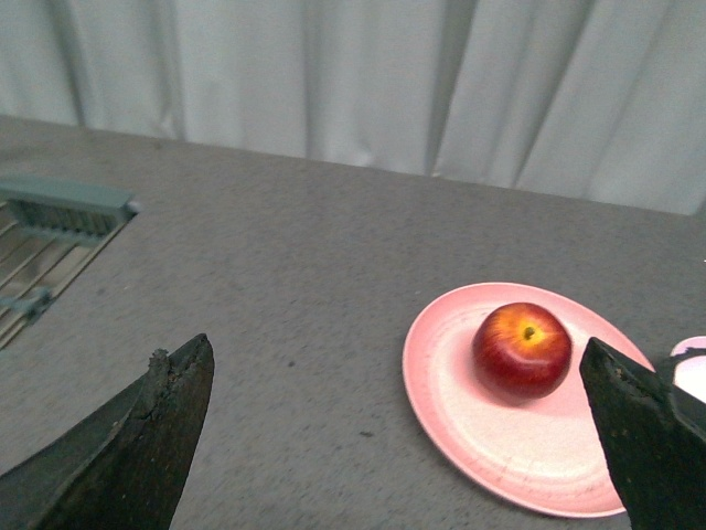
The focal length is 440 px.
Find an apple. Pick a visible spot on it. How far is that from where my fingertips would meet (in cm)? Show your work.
Where the fingertips would meet: at (396, 351), depth: about 10.2 cm
Apple: at (521, 341), depth: about 34.8 cm
Ahead = object depth - fingertip depth = 34.8 - 10.2 = 24.6 cm
Right of the fingertips: about 12.4 cm
Down from the fingertips: about 3.7 cm
Total distance = sqrt(ahead^2 + right^2 + down^2) = sqrt(24.6^2 + 12.4^2 + 3.7^2) = 27.8 cm
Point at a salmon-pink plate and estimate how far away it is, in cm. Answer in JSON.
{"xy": [535, 452], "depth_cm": 35.3}
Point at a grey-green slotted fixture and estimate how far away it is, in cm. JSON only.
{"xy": [57, 223], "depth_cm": 62.7}
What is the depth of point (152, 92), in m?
0.69
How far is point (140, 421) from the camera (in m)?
0.07
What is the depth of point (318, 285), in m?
0.49
